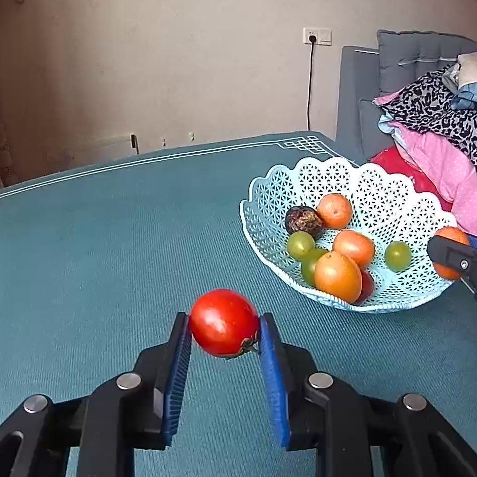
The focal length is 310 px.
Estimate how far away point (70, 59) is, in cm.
103.5
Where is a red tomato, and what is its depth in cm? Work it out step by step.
Location: (223, 321)
Opposite edges: (210, 291), (238, 355)
Span in the image = √((238 - 210)² + (355 - 291)²) = 70 px
True span ≈ 2.7 cm
Distance from the camera = focal length · true span / span in the image = 310 · 2.7 / 70 = 12.0 cm
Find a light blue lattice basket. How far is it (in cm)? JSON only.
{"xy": [352, 177], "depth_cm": 34.3}
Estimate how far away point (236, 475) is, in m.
0.157
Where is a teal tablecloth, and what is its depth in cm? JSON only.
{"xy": [49, 278], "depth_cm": 28.8}
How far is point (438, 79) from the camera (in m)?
1.156
